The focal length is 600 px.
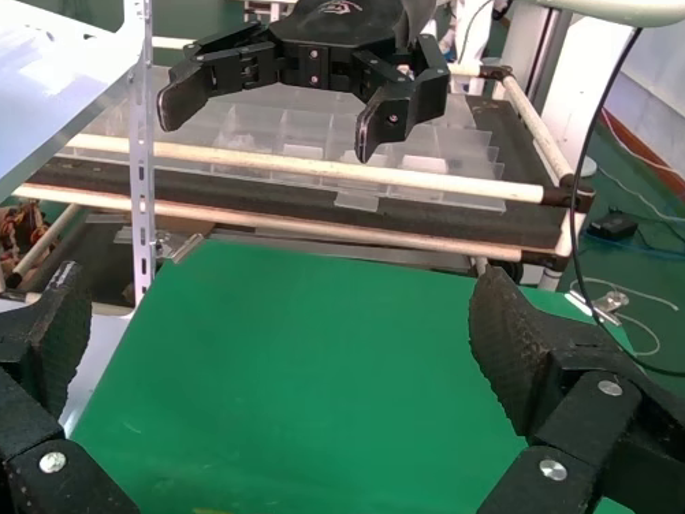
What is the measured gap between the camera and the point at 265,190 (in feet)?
3.262

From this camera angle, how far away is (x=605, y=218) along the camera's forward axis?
2505 millimetres

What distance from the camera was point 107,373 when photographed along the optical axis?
0.576 m

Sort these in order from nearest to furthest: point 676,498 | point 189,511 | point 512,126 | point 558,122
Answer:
1. point 676,498
2. point 189,511
3. point 512,126
4. point 558,122

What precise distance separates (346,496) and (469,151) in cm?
72.3

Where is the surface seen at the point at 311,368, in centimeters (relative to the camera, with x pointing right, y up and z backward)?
(-3.5, -11.8, -63.2)

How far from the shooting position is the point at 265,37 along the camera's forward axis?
339 mm

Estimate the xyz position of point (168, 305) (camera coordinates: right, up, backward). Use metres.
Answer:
(-0.204, -0.057, -0.675)

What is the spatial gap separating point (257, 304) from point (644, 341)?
1.622 meters

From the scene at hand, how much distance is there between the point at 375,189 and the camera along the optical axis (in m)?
0.993

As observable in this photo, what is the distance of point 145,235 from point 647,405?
0.659 meters

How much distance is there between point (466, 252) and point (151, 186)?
520mm

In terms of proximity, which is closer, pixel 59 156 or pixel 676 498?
pixel 676 498

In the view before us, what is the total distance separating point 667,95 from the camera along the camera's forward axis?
293.5 centimetres

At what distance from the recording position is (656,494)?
0.113 m

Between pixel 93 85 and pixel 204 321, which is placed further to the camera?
pixel 204 321

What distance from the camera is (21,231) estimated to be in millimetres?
1636

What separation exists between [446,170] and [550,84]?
96.2 cm

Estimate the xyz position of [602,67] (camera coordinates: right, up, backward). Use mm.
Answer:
(632, 470, -1574)

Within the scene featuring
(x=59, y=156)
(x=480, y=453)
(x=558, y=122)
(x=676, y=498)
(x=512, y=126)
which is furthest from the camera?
(x=558, y=122)

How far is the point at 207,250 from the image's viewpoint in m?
0.777

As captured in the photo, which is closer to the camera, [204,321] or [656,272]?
[204,321]

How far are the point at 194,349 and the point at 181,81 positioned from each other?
384mm
